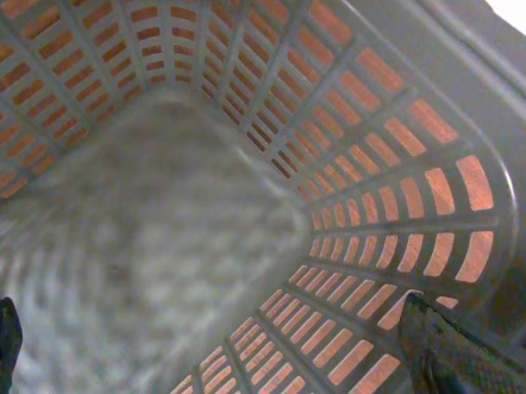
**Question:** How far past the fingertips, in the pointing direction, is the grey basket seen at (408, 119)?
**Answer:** 11.6 centimeters

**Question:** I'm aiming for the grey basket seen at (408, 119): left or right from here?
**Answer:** right

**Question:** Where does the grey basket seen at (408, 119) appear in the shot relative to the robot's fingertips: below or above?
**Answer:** above

